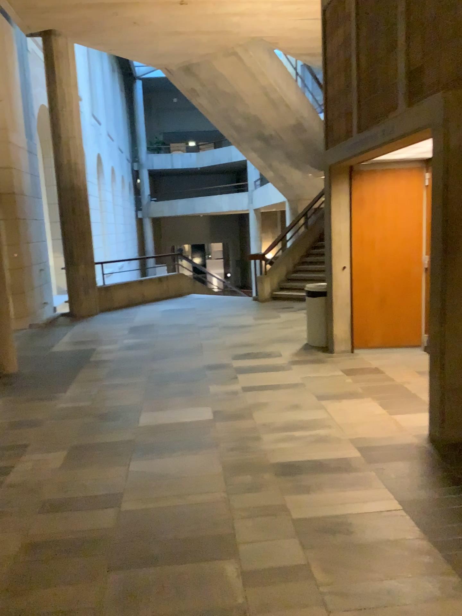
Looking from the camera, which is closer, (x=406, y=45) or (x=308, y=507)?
(x=308, y=507)

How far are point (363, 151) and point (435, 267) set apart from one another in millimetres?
1633

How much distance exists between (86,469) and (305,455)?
55.8 inches

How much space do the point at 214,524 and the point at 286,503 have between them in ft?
1.40

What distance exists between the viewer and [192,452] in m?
3.47

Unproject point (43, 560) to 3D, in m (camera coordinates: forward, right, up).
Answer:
(2.40, -0.87, -1.21)

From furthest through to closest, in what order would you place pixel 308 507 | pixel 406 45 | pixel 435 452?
1. pixel 406 45
2. pixel 435 452
3. pixel 308 507

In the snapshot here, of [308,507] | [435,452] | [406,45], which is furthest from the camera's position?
[406,45]

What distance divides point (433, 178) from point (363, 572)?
232 cm

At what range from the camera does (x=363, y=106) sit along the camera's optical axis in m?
4.92

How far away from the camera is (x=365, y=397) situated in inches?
173

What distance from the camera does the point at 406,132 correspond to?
3650 mm

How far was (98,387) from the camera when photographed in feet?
16.3

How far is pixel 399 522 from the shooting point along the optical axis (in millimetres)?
2580

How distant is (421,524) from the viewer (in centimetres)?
255

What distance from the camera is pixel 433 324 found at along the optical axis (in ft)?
11.2

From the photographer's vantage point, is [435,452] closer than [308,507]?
No

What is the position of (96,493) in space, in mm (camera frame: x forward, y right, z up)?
(2980, -775, -1114)

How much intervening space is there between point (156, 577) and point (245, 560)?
1.33ft

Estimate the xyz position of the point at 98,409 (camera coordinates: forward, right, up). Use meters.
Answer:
(4.38, -1.12, -0.92)

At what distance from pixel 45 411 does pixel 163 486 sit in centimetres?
179

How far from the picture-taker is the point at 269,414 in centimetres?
411
